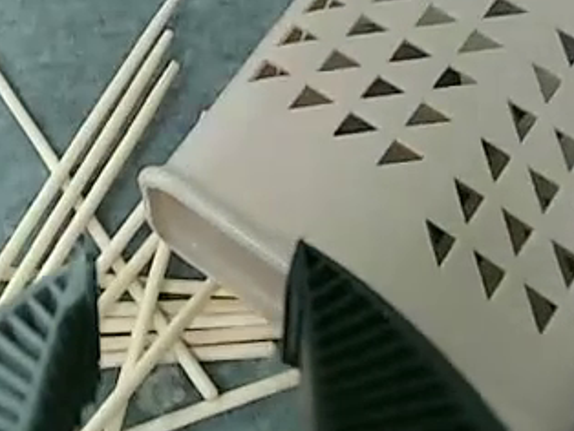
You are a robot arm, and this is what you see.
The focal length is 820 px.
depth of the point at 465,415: 9.5cm
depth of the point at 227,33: 36.7cm
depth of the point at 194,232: 30.2cm
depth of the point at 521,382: 23.4cm
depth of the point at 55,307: 11.1cm
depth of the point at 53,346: 10.3cm
